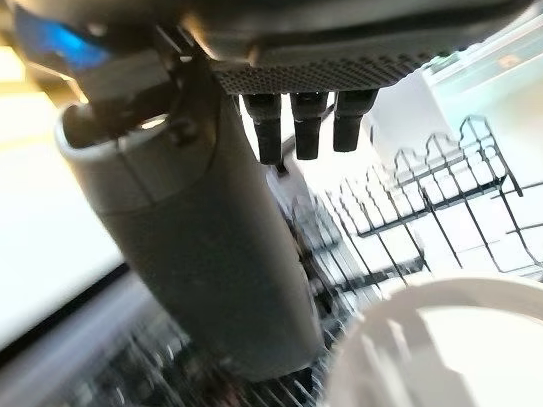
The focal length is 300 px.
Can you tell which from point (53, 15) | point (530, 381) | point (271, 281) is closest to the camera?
point (53, 15)

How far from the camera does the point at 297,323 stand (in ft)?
0.284

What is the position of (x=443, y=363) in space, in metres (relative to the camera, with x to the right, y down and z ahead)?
(0.121, 0.113, 0.204)

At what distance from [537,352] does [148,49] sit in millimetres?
250

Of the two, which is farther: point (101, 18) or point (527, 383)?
point (527, 383)

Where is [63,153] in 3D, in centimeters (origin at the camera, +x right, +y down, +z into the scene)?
(-3.5, -0.8, 5.2)

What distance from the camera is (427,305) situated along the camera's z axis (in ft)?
0.736

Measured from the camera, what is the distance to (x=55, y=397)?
18.7 centimetres

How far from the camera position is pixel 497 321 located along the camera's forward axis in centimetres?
19.4

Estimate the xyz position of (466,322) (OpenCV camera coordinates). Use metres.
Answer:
(0.138, 0.084, 0.206)

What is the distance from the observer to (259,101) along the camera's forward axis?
0.131 metres

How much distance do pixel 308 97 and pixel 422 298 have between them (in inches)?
7.08

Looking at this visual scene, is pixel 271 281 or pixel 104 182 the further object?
pixel 271 281

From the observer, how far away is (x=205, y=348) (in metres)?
0.084

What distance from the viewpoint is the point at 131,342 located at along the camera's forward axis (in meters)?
0.240

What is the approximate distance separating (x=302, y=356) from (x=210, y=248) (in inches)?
2.18

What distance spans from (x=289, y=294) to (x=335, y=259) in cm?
42.8

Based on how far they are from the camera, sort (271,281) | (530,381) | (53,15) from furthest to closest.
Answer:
(530,381)
(271,281)
(53,15)

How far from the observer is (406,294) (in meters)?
0.232

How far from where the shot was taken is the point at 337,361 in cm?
23.1

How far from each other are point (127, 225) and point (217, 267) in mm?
20

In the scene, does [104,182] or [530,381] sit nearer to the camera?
[104,182]

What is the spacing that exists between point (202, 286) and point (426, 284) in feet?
0.688
